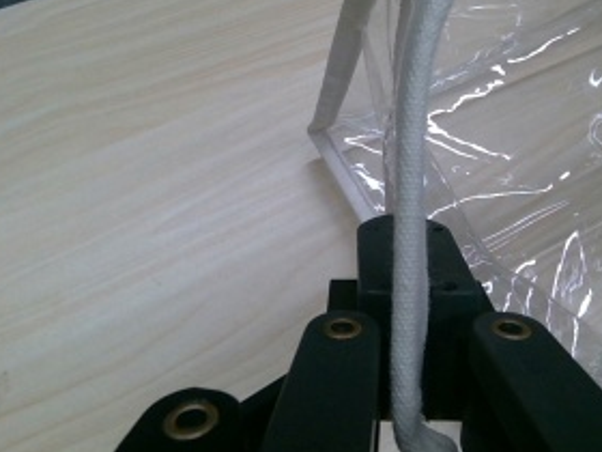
| pixel column 246, row 418 distance to camera (cm) | 6.8 |
| pixel column 216, row 164 camera depth (cm) | 27.7 |
| pixel column 572, row 140 range from camera (cm) | 27.0 |
| shallower of pixel column 175, row 104 and pixel column 525, row 300 | pixel column 525, row 300 |
| measured depth of pixel column 29, row 433 (cm) | 23.6 |
